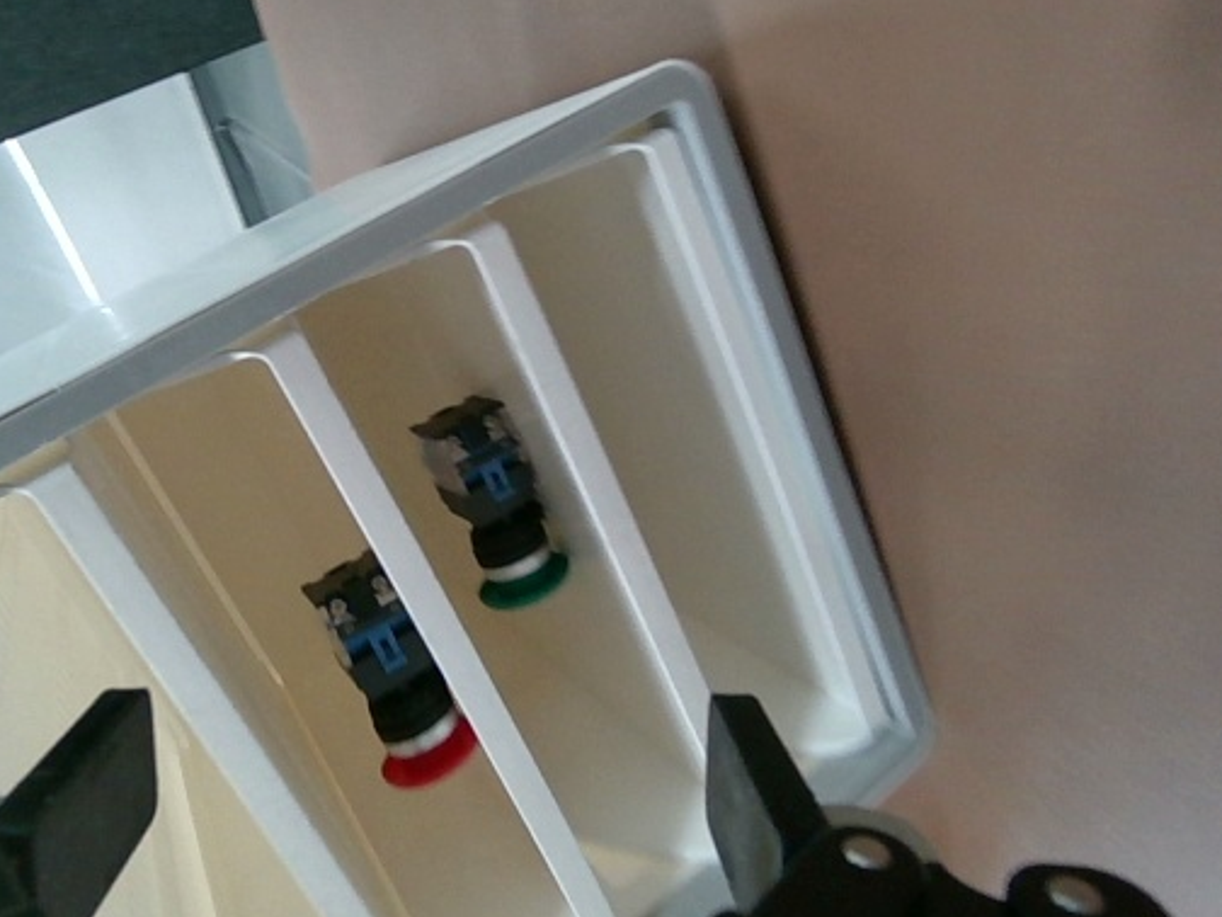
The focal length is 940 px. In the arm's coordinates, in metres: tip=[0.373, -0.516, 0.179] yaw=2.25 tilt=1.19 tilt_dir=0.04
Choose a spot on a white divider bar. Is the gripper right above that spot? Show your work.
White divider bar: at (297, 367)
Where the gripper would land: (1076, 287)
Gap right in the image ≈ -0.112 m
Gap up in the image ≈ -0.029 m
Image right, in the arm's axes = (cos(yaw), sin(yaw)) = (cos(2.25), sin(2.25)) = (-0.628, 0.778)
Image up, in the arm's axes = (-sin(yaw), cos(yaw)) = (-0.778, -0.628)
Move = gap right × image right + gap up × image up = -0.112 × (-0.628, 0.778) + (-0.029) × (-0.778, -0.628) = (0.093, -0.069) m
New position = tip + move = (0.373, -0.516) + (0.093, -0.069) = (0.466, -0.585) m
Distance to move = √(0.093² + (-0.069)²) = 0.116 m
Lined up (within 0.02 m)? 0.116 ≥ 0.02, so no
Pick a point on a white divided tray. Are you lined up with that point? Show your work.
White divided tray: at (107, 510)
Where the gripper would land: (1076, 287)
Gap right in the image ≈ -0.107 m
Gap up in the image ≈ -0.039 m
Image right, in the arm's axes = (cos(yaw), sin(yaw)) = (cos(2.25), sin(2.25)) = (-0.628, 0.778)
Image up, in the arm's axes = (-sin(yaw), cos(yaw)) = (-0.778, -0.628)
Move = gap right × image right + gap up × image up = -0.107 × (-0.628, 0.778) + (-0.039) × (-0.778, -0.628) = (0.098, -0.059) m
New position = tip + move = (0.373, -0.516) + (0.098, -0.059) = (0.471, -0.575) m
Distance to move = √(0.098² + (-0.059)²) = 0.114 m
Lined up (within 0.02 m)? 0.114 ≥ 0.02, so no
